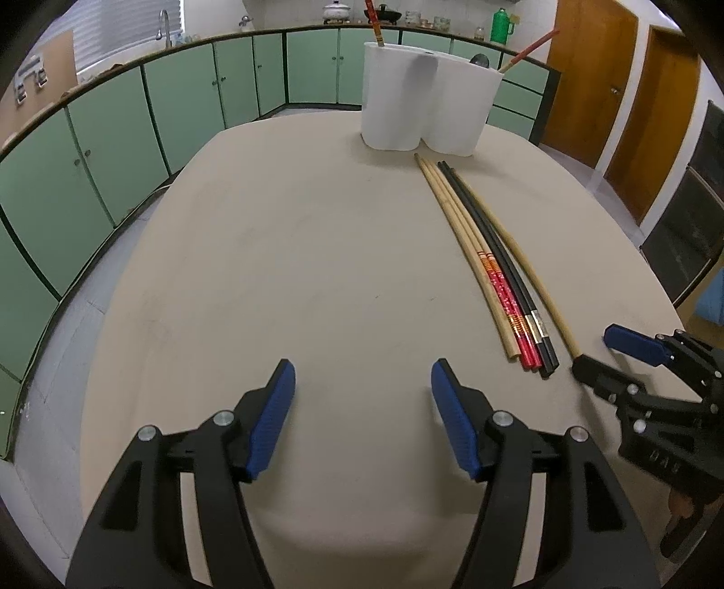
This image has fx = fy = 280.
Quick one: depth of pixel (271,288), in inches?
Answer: 6.4 inches
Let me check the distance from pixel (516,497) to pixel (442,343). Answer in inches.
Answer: 4.1 inches
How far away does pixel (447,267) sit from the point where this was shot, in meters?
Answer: 0.180 meters
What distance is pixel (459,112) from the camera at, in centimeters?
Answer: 24.7 centimeters
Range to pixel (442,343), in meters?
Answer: 0.146 meters
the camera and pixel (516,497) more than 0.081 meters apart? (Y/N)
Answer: N
